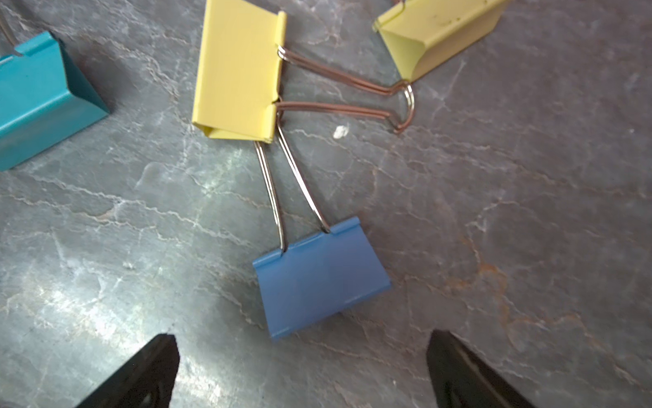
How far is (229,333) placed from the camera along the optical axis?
0.413 feet

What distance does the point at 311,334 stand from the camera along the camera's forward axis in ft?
0.43

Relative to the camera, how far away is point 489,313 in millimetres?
144

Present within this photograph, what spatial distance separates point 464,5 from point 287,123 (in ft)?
0.29

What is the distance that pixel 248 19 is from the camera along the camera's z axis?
11.0 centimetres

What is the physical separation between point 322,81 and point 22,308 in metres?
0.17

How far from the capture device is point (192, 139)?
0.12 meters

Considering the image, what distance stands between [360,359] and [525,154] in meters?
0.12

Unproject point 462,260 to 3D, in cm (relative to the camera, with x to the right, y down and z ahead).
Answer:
(6.5, 2.5, 14.3)

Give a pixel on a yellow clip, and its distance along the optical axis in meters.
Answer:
(238, 65), 0.109 meters

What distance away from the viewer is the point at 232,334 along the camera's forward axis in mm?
126

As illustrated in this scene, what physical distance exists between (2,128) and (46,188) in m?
0.03

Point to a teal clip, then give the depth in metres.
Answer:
[14,108], 0.093 metres

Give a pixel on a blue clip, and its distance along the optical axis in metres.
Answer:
(321, 277), 0.118 metres

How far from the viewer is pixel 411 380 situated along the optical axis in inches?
5.47

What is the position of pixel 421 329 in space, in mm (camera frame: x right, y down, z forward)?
(44, 55, 139)

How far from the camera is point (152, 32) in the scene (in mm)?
121

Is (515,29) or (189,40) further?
(515,29)

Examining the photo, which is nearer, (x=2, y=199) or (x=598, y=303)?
(x=2, y=199)
